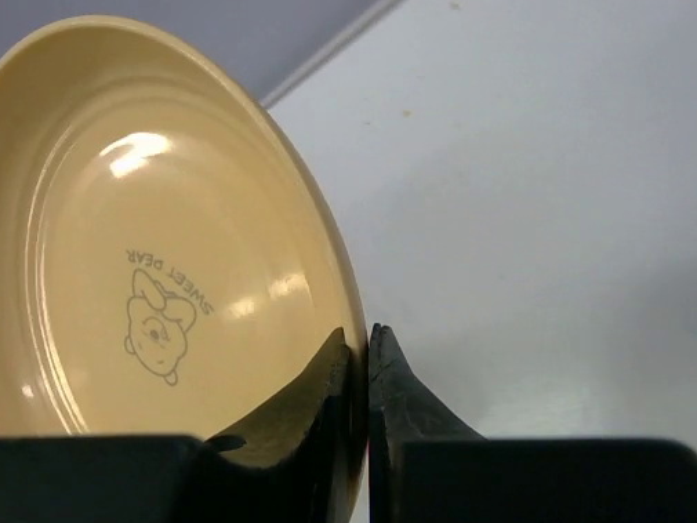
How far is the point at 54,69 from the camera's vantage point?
18.9 centimetres

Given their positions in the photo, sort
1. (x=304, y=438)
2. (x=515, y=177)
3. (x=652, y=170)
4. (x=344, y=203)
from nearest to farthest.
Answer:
(x=304, y=438) < (x=652, y=170) < (x=515, y=177) < (x=344, y=203)

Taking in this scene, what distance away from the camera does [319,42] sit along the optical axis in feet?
2.346

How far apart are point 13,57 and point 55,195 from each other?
0.055m

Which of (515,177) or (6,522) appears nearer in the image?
(6,522)

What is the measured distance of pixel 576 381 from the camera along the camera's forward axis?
35.1cm

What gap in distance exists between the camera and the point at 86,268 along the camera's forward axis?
0.719 feet

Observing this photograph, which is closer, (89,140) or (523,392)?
(89,140)

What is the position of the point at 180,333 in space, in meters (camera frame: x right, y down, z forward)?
(-0.060, 0.026, 0.198)

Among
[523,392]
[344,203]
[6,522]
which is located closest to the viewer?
[6,522]

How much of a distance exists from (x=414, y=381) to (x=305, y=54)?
0.706 meters

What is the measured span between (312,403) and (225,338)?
0.101 m

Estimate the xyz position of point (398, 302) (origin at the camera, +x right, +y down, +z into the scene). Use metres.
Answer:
(0.046, 0.038, 0.495)

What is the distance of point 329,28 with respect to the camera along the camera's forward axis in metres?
0.694

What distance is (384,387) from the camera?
3.87 inches

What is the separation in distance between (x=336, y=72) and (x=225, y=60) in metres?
0.174

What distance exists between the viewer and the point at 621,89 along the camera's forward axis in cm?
37.7

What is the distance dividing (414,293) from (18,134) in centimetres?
33.6

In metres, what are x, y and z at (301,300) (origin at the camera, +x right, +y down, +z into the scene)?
(-0.014, 0.012, 0.169)

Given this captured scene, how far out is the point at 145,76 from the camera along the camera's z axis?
182 mm

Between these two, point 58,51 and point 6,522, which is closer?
point 6,522

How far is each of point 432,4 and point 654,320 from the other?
0.401 meters

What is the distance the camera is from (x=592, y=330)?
13.83 inches
